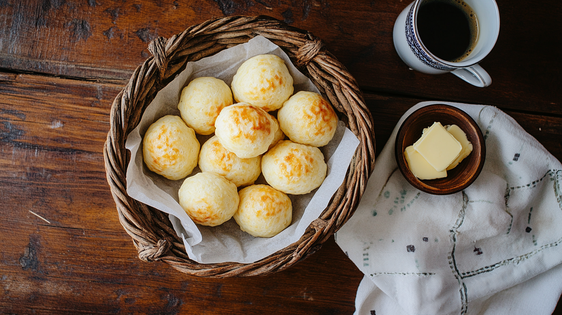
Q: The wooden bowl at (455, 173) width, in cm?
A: 9.3 centimetres.
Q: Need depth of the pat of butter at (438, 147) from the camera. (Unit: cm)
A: 38.6 centimetres.
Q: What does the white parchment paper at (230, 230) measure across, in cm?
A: 22.1 centimetres.
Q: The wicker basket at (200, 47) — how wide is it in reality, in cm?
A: 25.0 centimetres.
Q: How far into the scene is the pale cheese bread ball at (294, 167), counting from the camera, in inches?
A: 14.6 inches.
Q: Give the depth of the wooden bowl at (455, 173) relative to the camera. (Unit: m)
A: 0.417 metres.
